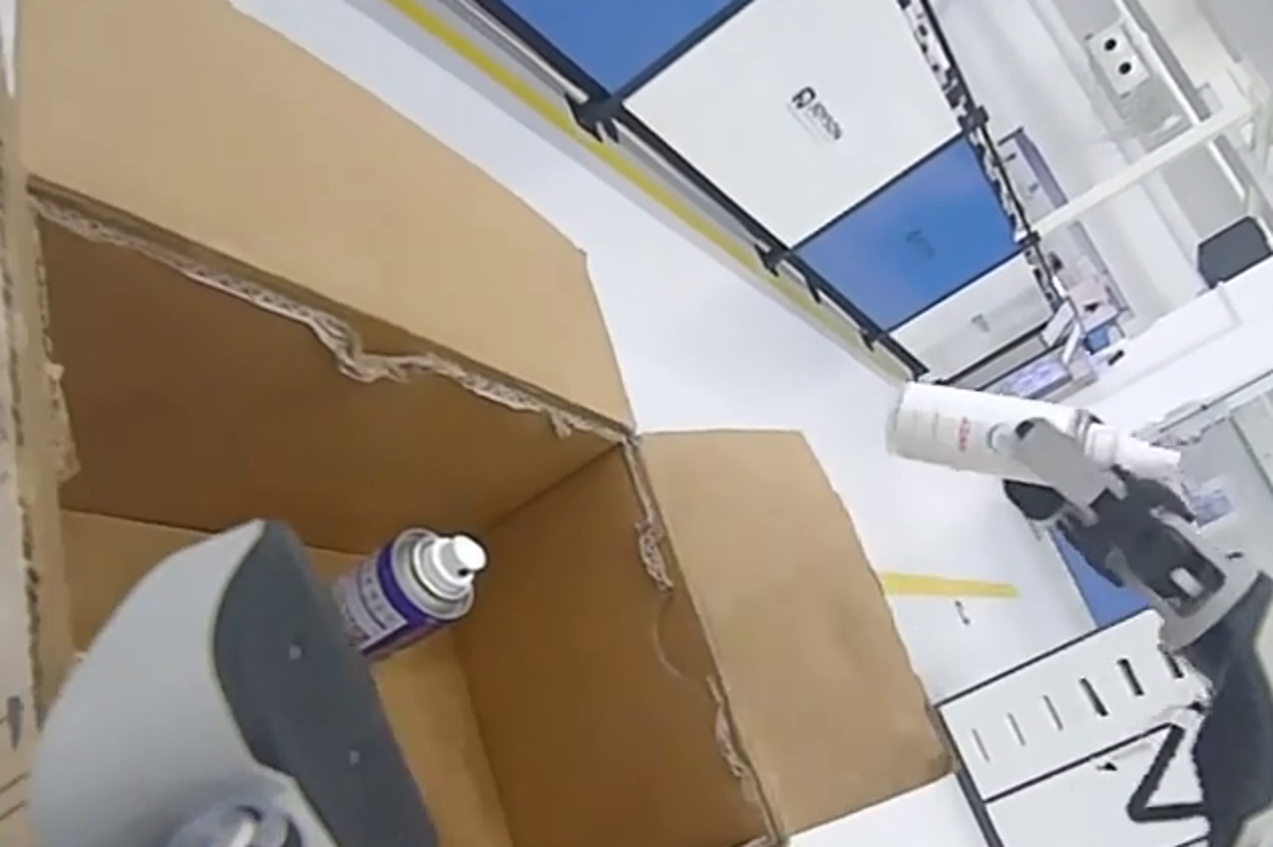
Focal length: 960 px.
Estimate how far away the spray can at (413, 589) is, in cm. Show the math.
Real size ≈ 4.3 cm
Edges: (389, 544), (434, 629)
Size in pixels = √((434 − 389)² + (629 − 544)²) = 96 px
Distance = focal length × real size / size in pixels = 960 × 4.3 / 96 = 43.0 cm
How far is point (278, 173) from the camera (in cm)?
34.1
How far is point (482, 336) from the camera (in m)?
0.421
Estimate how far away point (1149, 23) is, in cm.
615.4
